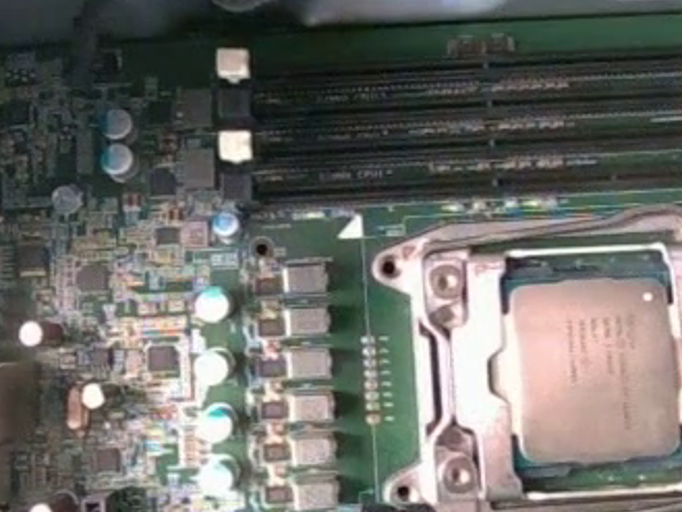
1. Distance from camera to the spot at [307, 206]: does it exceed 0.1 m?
Yes
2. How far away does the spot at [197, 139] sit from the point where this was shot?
The spot at [197, 139] sits about 0.211 m away.
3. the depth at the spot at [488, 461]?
Maybe 0.198 m.
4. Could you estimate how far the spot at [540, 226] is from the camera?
It's roughly 0.207 m from the lens.
